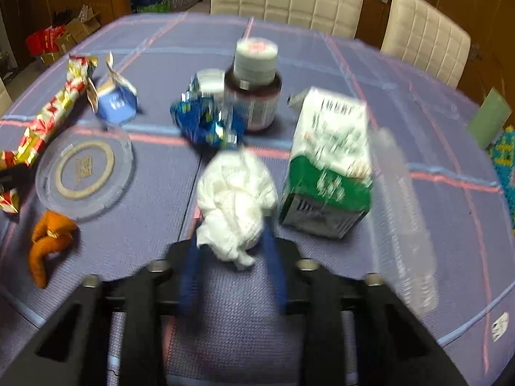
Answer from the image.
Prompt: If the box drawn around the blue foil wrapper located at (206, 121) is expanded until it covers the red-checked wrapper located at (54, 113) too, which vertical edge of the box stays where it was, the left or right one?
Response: right

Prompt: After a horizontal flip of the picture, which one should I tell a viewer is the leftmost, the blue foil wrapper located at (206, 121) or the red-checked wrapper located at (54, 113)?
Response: the blue foil wrapper

